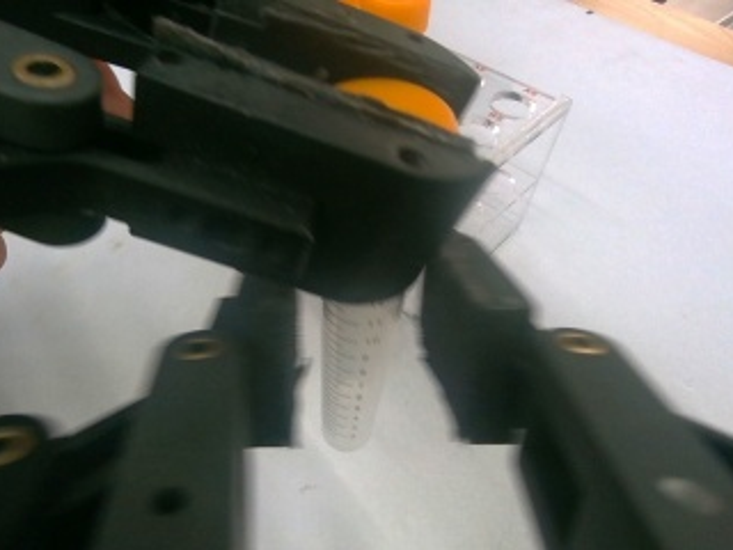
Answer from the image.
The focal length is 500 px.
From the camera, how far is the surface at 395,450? ~7.3 inches
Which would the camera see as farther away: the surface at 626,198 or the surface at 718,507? the surface at 626,198
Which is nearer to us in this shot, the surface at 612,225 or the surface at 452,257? the surface at 452,257
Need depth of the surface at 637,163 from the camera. ~11.5 inches
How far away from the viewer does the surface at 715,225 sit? ~10.5 inches
